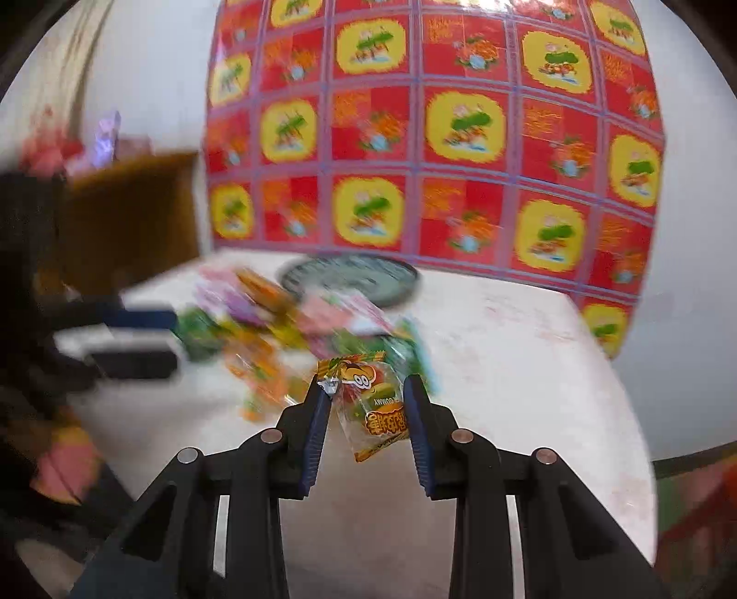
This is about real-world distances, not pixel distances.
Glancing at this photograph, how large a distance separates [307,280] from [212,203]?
1.152ft

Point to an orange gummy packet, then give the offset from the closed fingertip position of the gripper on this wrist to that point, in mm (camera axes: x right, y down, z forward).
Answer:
(368, 406), offset (-1, 3, -17)

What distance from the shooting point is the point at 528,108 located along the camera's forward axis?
0.282 meters

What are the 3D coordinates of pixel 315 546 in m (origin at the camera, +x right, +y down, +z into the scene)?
(-0.024, 0.105, 0.091)

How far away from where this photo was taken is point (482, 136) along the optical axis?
1.074 feet

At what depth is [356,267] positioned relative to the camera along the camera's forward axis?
40.9cm

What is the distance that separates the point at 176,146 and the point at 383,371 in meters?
0.705

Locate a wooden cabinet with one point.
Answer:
[128, 217]

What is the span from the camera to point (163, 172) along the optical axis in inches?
17.80

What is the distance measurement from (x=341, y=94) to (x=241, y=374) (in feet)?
1.387

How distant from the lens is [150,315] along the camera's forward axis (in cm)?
14.4

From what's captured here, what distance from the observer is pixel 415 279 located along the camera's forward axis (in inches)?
13.52

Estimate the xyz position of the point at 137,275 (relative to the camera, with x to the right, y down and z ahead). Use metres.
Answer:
(-0.681, -0.099, 0.623)

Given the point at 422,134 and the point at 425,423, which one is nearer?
the point at 425,423

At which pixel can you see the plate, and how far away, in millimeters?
[352,277], 376 millimeters

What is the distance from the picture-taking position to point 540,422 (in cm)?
15.0

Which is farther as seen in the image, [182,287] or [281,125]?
[281,125]

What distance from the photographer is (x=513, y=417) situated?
15.9cm

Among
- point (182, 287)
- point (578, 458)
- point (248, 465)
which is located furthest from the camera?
point (182, 287)

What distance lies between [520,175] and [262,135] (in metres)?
0.437
